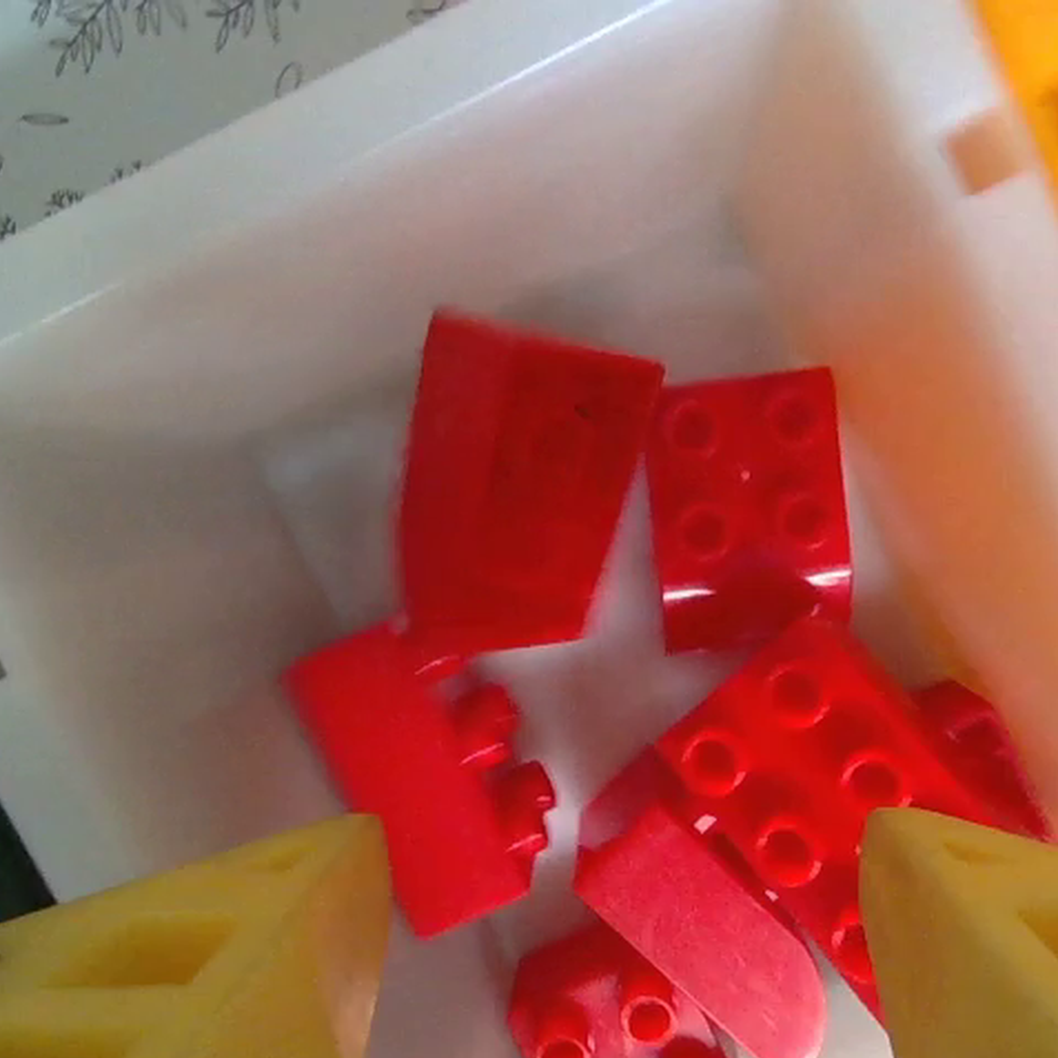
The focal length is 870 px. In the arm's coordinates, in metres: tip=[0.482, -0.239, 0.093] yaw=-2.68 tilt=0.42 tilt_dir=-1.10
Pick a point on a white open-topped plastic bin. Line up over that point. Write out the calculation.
White open-topped plastic bin: at (160, 466)
Going straight down, the gripper lands at: (624, 708)
Gap right in the picture ~ -0.066 m
Gap up in the picture ~ 0.045 m
Picture right, in the arm's axes = (cos(yaw), sin(yaw)) = (cos(-2.68), sin(-2.68)) = (-0.895, -0.445)
Picture up, in the arm's axes = (-sin(yaw), cos(yaw)) = (0.445, -0.895)
Move = gap right * picture right + gap up * picture up = -0.066 * (-0.895, -0.445) + 0.045 * (0.445, -0.895) = (0.079, -0.011) m
New position = tip + move = (0.482, -0.239) + (0.079, -0.011) = (0.561, -0.250) m
Distance to move = sqrt(0.079**2 + (-0.011)**2) = 0.080 m
Lined up before moving (within 0.02 m)? 0.080 >= 0.02, so no
